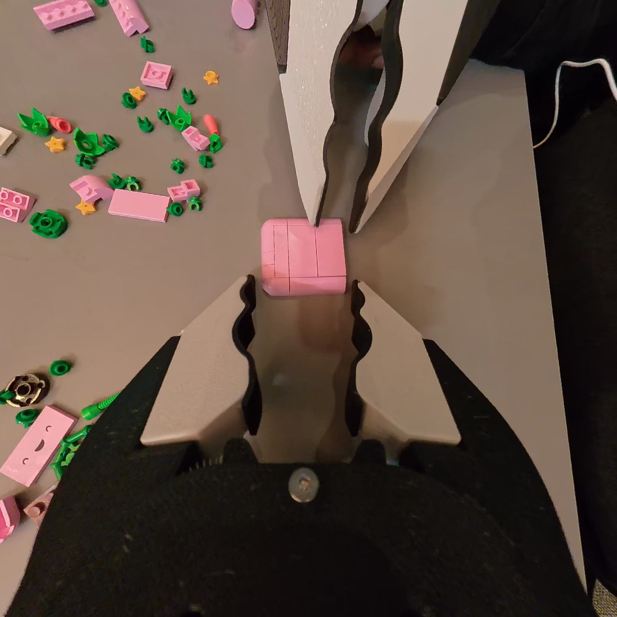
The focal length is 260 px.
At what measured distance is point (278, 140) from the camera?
17.5cm

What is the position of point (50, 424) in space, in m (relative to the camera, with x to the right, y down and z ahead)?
(-0.125, 0.056, 0.125)

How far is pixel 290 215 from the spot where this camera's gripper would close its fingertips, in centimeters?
4.7

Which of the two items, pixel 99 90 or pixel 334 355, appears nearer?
pixel 334 355

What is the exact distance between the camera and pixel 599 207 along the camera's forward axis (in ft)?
0.510

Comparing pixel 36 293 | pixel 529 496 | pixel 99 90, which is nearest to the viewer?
pixel 529 496

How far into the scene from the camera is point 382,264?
16.2cm

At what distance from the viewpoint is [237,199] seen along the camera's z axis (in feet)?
0.535

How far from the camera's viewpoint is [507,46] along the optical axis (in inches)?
7.48

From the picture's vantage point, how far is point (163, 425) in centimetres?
6.4

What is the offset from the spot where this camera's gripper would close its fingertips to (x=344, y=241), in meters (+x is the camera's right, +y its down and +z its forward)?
(0.022, -0.028, 0.011)

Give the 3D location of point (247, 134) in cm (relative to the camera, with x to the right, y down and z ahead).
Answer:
(-4.1, -11.7, 17.4)

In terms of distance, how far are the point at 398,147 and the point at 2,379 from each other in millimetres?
225

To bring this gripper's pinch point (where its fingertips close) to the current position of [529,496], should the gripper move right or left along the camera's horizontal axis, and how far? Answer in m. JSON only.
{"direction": "right", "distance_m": 0.045}

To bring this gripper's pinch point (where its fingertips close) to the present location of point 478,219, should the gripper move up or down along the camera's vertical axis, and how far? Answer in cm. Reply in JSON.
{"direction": "up", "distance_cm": 4.6}

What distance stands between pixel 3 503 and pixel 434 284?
23.8 centimetres

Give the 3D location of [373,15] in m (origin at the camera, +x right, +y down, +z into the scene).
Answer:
(0.030, -0.135, 0.119)

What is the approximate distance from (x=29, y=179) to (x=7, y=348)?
10.0 cm

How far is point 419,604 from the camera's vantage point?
1.47 inches

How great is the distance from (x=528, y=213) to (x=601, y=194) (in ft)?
0.111

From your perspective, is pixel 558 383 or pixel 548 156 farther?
pixel 548 156

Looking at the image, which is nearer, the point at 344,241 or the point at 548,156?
the point at 344,241

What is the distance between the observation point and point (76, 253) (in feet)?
0.482

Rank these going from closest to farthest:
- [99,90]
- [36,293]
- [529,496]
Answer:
[529,496] < [36,293] < [99,90]

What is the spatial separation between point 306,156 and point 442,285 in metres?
0.110

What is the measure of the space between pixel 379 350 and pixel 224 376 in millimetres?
51

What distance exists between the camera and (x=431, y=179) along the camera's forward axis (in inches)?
7.04
